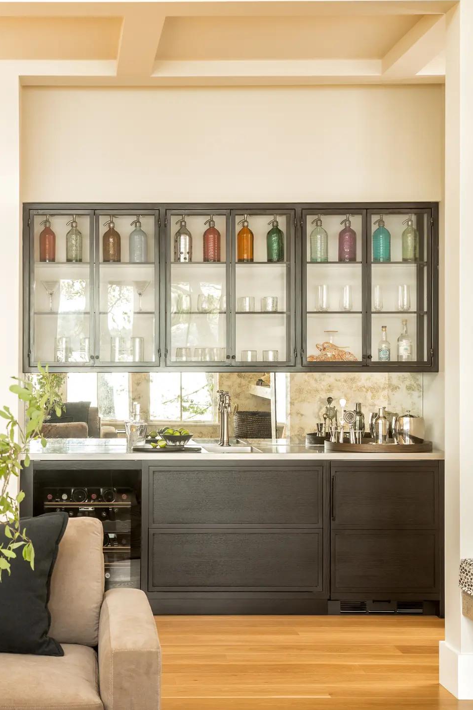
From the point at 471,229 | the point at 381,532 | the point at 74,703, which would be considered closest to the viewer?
the point at 74,703

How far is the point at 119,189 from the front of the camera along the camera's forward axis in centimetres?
482

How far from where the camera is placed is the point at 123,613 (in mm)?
2391

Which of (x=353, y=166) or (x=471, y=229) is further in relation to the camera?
(x=353, y=166)

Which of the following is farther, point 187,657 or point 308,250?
point 308,250

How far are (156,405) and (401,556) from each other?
187cm

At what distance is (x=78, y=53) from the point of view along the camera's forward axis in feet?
14.5

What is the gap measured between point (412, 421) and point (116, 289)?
2134mm

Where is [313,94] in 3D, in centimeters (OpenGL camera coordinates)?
(51, 173, -487)

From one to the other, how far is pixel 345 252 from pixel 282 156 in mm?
768

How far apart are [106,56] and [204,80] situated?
0.61 metres

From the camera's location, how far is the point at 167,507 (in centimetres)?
446

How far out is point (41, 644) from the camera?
2363 mm

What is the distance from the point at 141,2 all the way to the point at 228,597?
3.27 metres

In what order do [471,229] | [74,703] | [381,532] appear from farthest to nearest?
1. [381,532]
2. [471,229]
3. [74,703]

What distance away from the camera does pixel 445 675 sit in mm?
3354

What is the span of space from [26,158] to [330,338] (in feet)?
7.58

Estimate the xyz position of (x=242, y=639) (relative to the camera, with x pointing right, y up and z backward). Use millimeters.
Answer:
(31, -1526, -3962)

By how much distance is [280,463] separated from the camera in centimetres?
450

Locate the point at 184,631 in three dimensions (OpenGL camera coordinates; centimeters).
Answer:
(-29, -154, -411)

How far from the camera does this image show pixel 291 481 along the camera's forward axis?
4490 millimetres

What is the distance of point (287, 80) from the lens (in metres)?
4.66

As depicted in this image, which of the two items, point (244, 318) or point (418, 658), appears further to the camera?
point (244, 318)
